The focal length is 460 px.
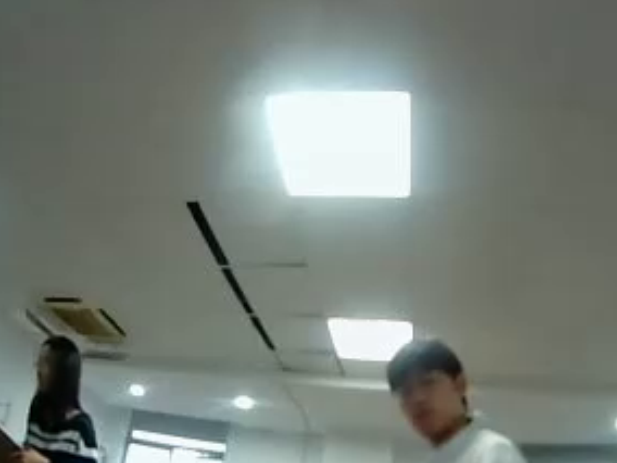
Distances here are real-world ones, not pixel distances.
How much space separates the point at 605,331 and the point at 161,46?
126.60 inches

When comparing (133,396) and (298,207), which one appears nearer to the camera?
(298,207)

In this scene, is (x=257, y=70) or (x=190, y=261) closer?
(x=257, y=70)

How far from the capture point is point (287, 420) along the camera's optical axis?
480.4cm

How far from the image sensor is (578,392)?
3406 mm

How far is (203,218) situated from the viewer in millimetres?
2566

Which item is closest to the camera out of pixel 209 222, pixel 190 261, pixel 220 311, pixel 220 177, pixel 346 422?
pixel 220 177

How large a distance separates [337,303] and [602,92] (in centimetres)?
209.1

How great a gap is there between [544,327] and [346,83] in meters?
2.189

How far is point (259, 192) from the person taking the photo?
7.694 ft

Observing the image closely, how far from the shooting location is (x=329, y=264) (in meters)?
2.717

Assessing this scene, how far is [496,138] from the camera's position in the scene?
1.823m

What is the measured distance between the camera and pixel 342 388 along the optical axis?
3919 mm

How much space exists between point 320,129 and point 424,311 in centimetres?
160.3

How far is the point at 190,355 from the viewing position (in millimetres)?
4065

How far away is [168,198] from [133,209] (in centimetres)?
27.9

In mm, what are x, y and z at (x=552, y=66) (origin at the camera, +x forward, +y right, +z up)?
(1497, 858, 677)

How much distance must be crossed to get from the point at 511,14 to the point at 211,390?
418.8cm

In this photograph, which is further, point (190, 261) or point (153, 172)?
point (190, 261)

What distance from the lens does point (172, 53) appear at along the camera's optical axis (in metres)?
1.770

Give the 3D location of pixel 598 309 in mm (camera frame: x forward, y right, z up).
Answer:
(2560, 1886, -451)

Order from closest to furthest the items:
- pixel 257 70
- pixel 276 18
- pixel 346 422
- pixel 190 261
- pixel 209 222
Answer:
1. pixel 276 18
2. pixel 257 70
3. pixel 209 222
4. pixel 190 261
5. pixel 346 422

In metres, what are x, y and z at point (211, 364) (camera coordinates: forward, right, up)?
(4.154, -0.940, -1.187)
